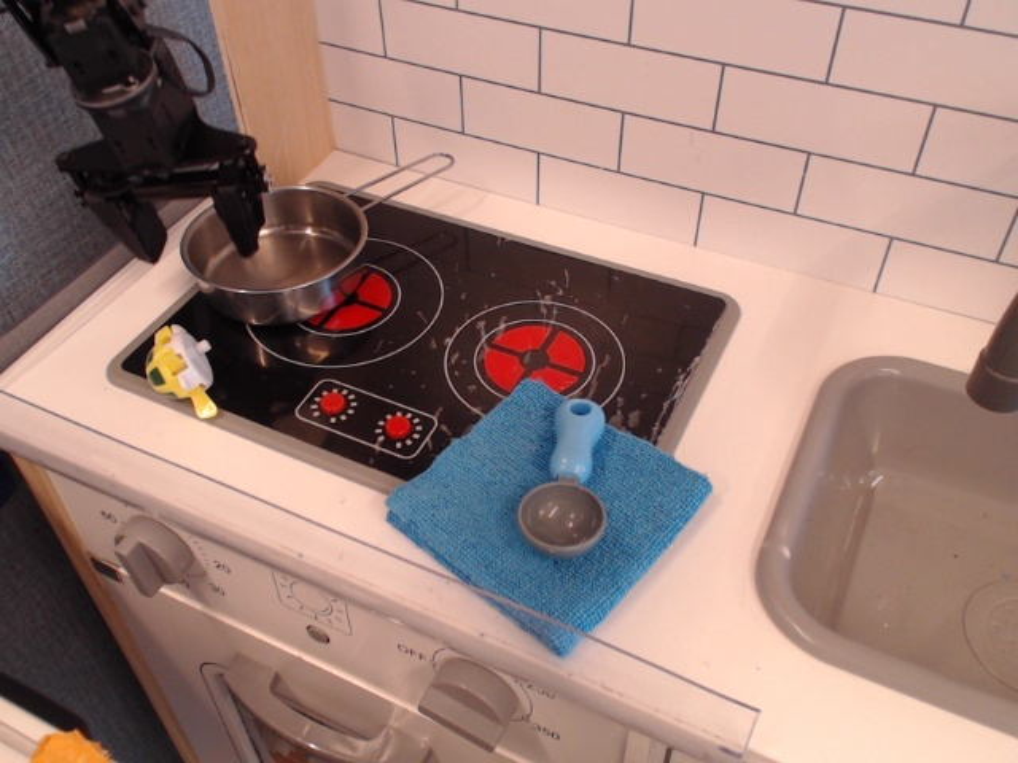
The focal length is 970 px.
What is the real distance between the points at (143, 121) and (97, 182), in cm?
5.9
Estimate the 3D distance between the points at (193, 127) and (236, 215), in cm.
4.7
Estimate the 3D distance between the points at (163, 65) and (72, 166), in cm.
7.0
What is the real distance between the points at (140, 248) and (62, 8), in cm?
13.4
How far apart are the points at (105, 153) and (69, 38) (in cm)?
7.8
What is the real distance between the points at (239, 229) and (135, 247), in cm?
6.1
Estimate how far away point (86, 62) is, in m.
0.421
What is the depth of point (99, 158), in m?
0.480
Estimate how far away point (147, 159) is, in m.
0.467
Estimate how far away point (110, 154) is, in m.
0.480
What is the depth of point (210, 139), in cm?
47.7
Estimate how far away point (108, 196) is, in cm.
48.9
